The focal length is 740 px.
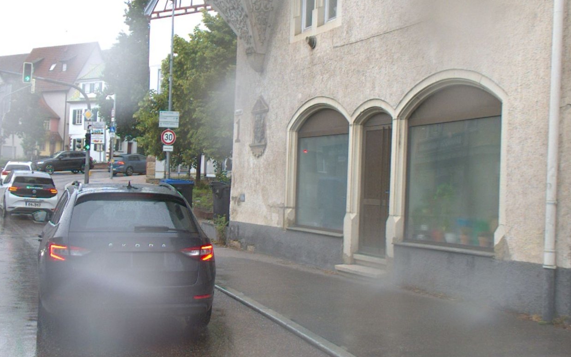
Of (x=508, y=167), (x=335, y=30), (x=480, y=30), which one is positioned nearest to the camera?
(x=508, y=167)

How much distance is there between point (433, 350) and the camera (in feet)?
34.1

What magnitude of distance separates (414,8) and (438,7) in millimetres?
582

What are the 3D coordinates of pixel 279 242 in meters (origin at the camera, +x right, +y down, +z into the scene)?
(-0.12, 1.22, 14.73)

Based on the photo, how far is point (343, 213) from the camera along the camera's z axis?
13262 millimetres

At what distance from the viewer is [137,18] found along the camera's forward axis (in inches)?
2679

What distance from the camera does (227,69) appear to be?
26.8 metres

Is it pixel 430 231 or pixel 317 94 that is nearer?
pixel 430 231

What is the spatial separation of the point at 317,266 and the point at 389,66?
3.69 metres

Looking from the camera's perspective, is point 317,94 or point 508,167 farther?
point 317,94

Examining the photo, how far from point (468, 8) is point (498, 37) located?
70 centimetres

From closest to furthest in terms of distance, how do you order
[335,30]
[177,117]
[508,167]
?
[508,167]
[335,30]
[177,117]

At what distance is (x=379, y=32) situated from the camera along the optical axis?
1180cm

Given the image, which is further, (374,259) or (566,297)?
(374,259)

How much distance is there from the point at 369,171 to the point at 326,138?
5.28 ft

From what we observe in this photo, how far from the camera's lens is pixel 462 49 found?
9.95 m

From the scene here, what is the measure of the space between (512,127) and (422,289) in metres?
2.61

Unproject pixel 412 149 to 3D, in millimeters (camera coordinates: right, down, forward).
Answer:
(1887, -421, 11185)

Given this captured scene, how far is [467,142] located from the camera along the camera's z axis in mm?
10801

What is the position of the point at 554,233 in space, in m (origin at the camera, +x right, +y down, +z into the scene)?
(2.91, 0.57, 8.26)

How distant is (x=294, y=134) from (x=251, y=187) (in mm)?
2113

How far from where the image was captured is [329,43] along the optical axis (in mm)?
13177

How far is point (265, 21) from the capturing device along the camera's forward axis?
15193mm
